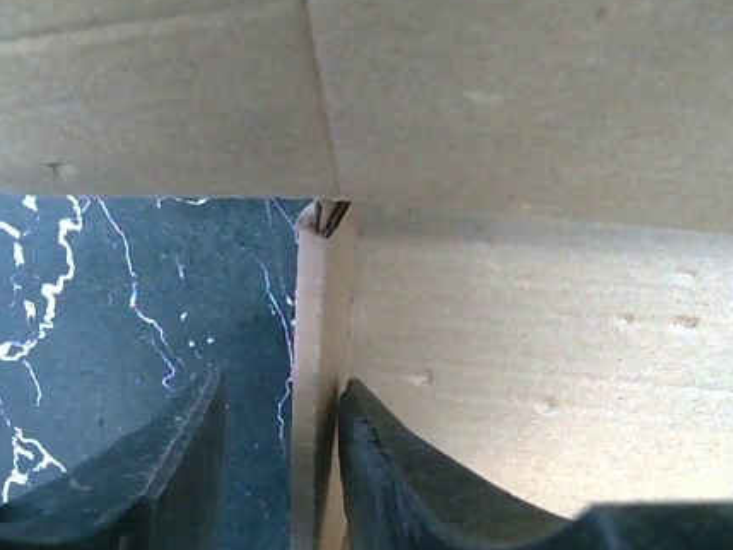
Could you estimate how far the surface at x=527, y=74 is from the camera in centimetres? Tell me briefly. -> In camera coordinates, the surface at x=527, y=74 has a depth of 7.5 cm.
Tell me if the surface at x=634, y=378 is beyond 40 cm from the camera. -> no
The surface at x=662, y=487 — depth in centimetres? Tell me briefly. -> The distance from the camera to the surface at x=662, y=487 is 16.7 cm.
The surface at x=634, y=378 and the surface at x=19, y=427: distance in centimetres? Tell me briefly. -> Going straight from the surface at x=634, y=378 to the surface at x=19, y=427 covers 16.1 cm.
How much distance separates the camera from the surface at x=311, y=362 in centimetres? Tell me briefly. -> The surface at x=311, y=362 lies at roughly 12.6 cm from the camera.
